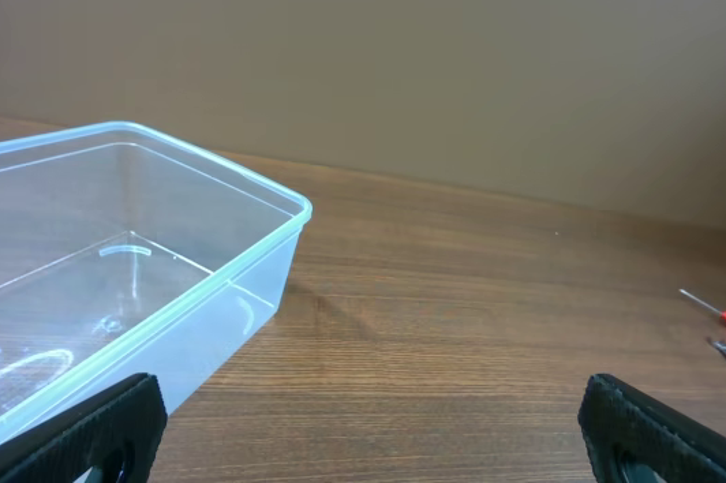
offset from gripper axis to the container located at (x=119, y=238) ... 9 inches left; 4 inches down
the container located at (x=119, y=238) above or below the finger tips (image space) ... above
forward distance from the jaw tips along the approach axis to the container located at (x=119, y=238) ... 11 inches
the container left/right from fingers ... 9 inches left
